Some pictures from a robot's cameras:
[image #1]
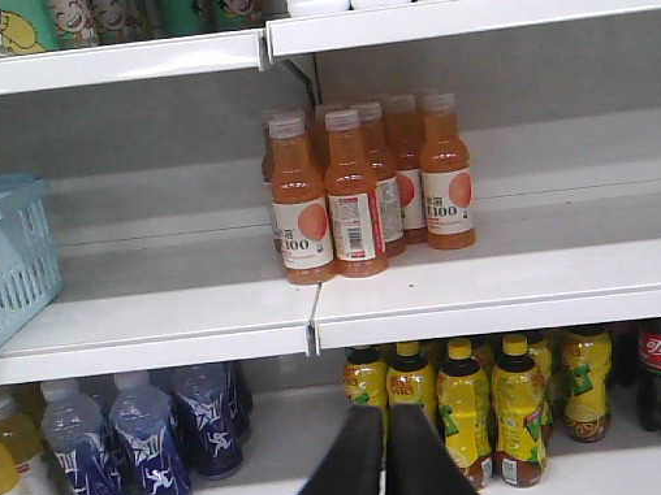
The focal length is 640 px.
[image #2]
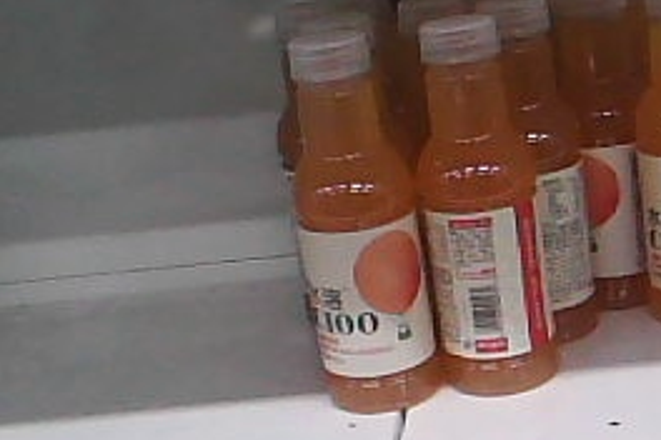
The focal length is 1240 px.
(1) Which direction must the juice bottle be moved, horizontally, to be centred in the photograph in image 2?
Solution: Left
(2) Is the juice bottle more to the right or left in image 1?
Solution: Right
